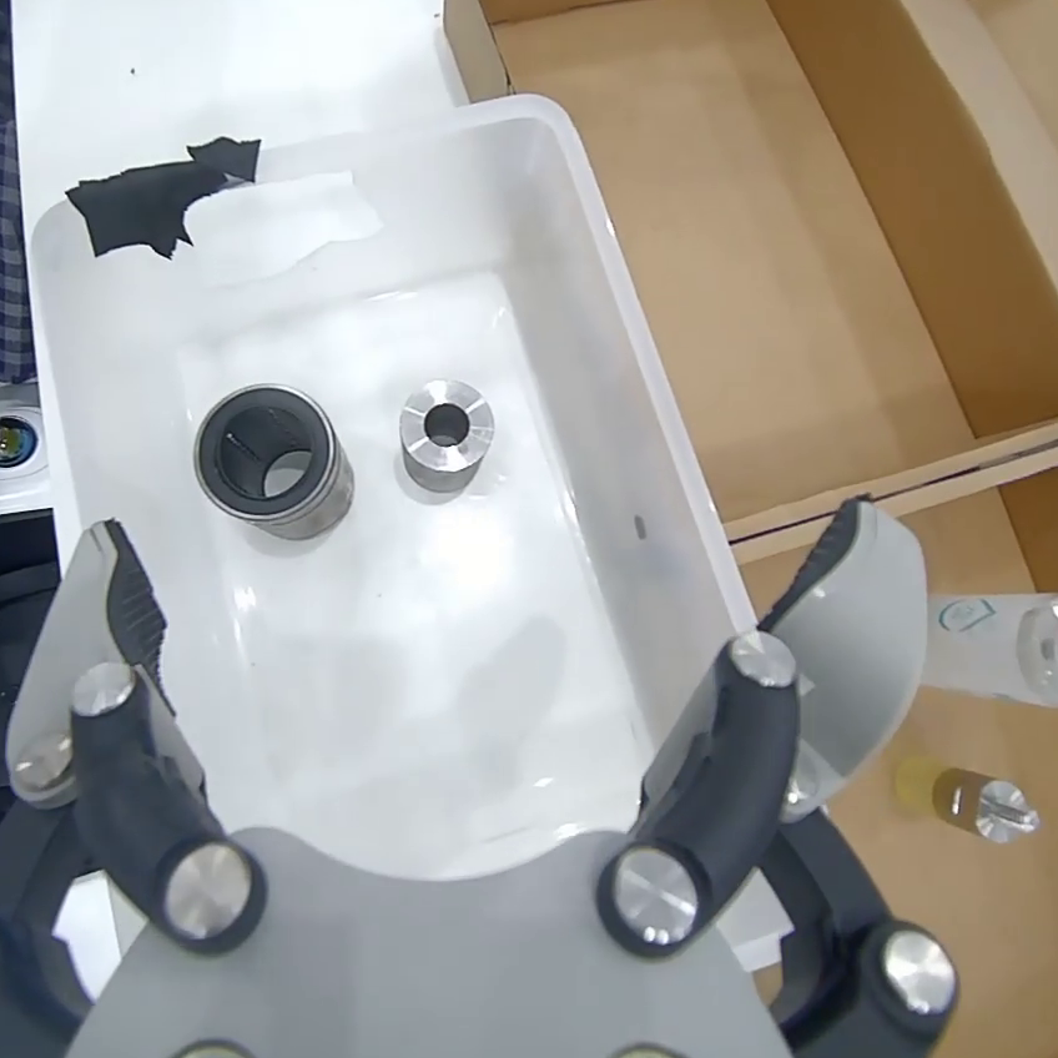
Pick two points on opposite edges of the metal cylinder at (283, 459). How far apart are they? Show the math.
Real size ≈ 4.9 cm
Edge pixels: (208, 495), (336, 435)
Size in the image = √((336 - 208)² + (495 - 435)²) = 141 px
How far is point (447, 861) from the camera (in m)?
0.255
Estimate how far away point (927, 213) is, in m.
0.289
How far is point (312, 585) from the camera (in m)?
0.274
